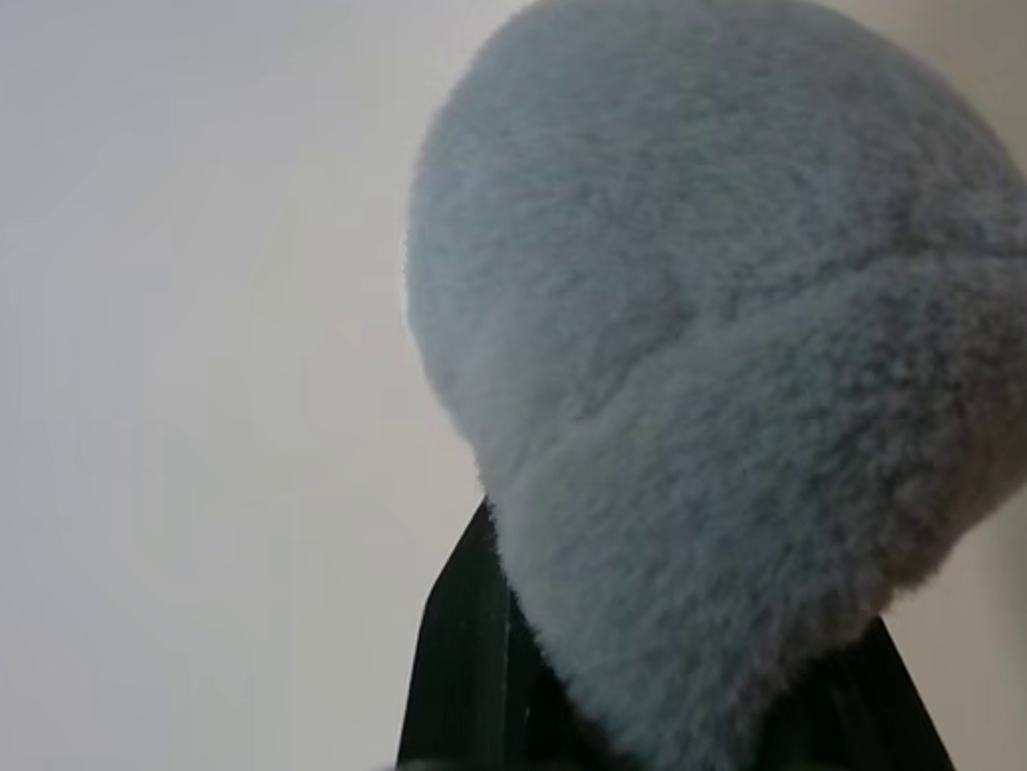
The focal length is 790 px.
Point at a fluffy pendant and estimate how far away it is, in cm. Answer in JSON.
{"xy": [753, 368], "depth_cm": 5.7}
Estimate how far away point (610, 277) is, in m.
0.061
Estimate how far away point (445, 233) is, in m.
0.069
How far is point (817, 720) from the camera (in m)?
0.060
